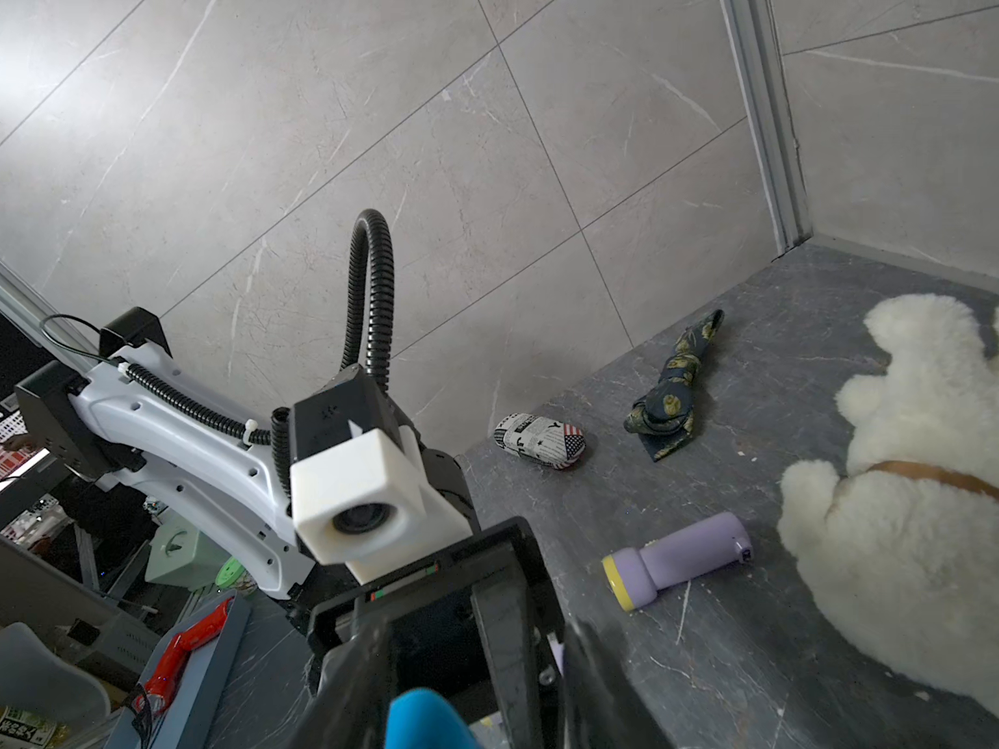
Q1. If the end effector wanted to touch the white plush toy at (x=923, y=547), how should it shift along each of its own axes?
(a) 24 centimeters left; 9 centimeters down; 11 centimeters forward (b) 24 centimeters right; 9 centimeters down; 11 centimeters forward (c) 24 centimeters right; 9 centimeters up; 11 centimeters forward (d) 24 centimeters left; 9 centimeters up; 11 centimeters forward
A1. b

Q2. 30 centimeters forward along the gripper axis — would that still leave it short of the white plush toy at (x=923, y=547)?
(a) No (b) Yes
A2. a

